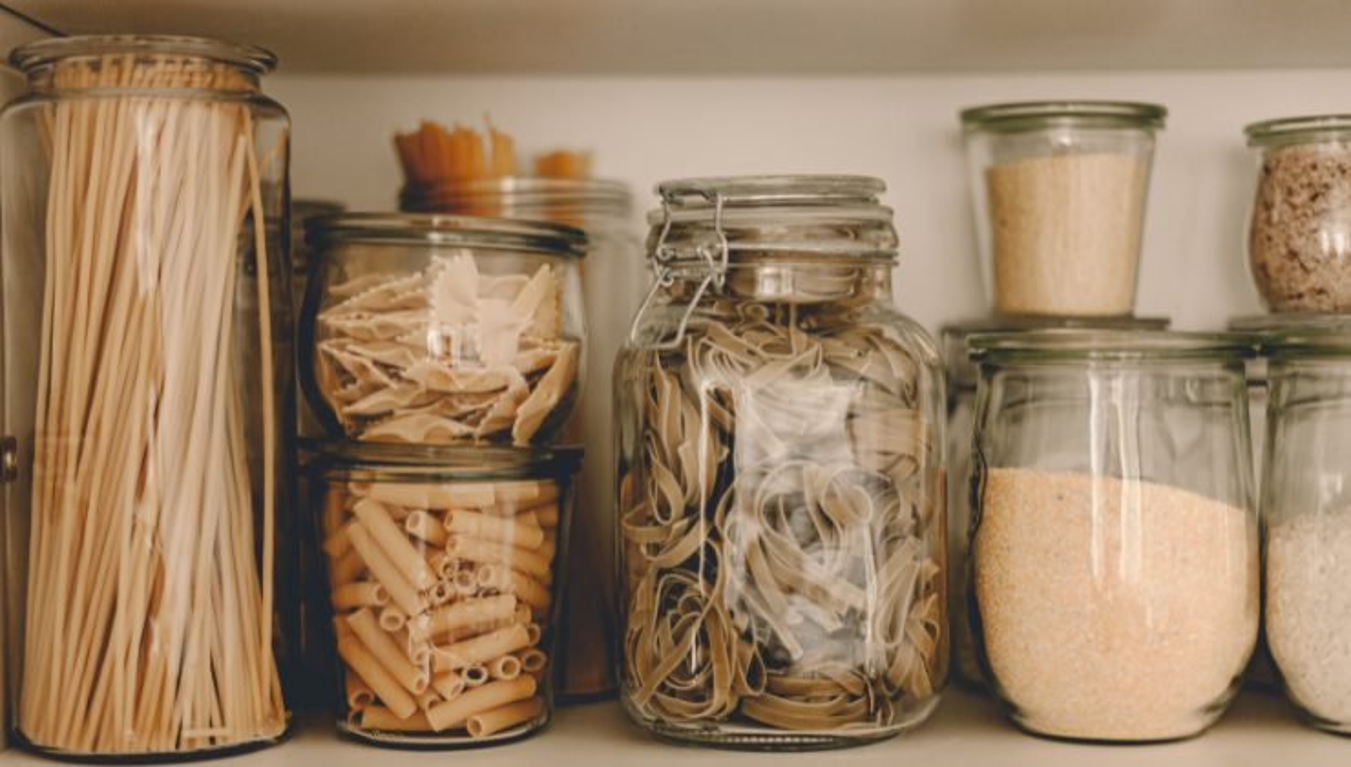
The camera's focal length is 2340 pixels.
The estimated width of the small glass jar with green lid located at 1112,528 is one hundred two millimetres.
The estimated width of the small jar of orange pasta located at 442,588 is one hundred six millimetres.
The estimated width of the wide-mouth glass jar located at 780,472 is one hundred fifteen millimetres.
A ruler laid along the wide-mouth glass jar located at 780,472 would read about two hundred four millimetres.
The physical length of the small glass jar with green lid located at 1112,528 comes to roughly one hundred forty-nine millimetres.
